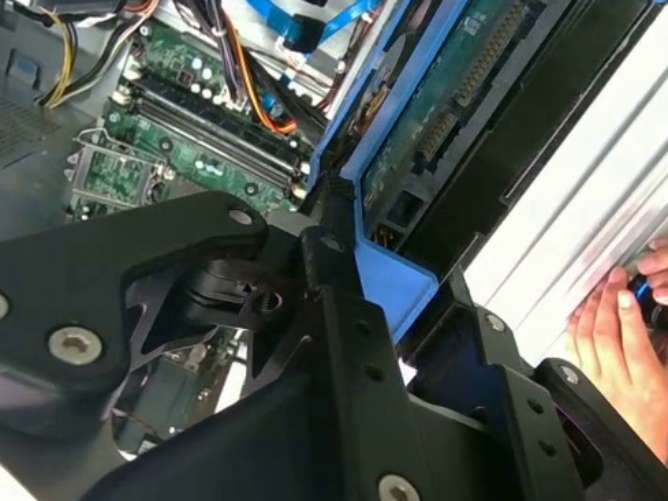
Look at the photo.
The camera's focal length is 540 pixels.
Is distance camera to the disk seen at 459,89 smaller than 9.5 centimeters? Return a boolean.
false

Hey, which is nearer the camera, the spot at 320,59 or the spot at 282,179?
the spot at 320,59

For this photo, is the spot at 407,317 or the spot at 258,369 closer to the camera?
the spot at 258,369

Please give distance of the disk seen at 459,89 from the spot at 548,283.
40.9 centimeters

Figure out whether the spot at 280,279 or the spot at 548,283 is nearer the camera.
the spot at 280,279

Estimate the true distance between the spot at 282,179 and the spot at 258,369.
33.9 centimeters

